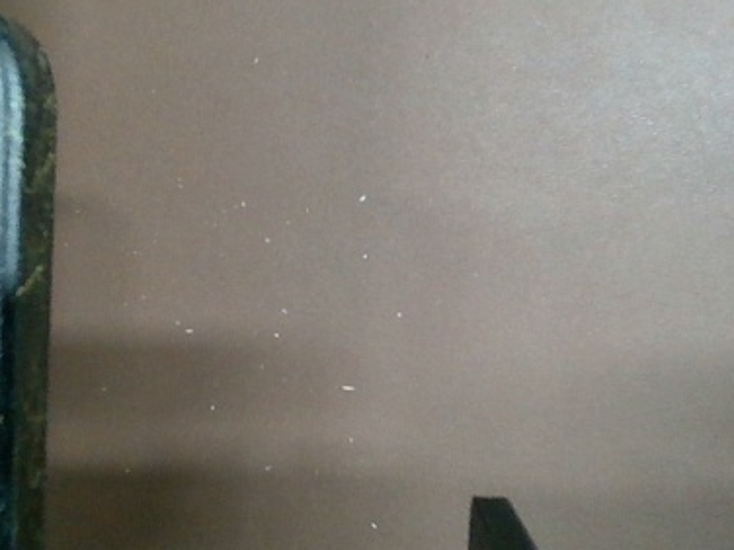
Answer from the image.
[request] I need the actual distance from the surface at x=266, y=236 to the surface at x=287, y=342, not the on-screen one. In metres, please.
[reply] 0.040 m
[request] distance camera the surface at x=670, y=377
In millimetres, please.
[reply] 282 mm
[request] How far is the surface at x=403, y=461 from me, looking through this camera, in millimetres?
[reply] 285 mm
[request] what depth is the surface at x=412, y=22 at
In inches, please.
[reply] 10.9 in
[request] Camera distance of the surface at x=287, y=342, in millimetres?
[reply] 283 mm
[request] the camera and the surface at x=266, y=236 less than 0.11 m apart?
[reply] nope
